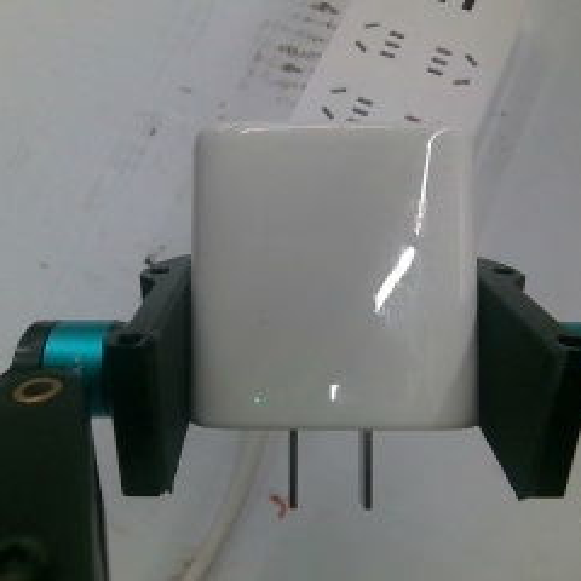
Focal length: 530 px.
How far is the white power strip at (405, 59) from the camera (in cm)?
26.2
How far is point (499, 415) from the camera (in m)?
0.083
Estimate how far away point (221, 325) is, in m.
0.088
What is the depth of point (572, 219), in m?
0.268
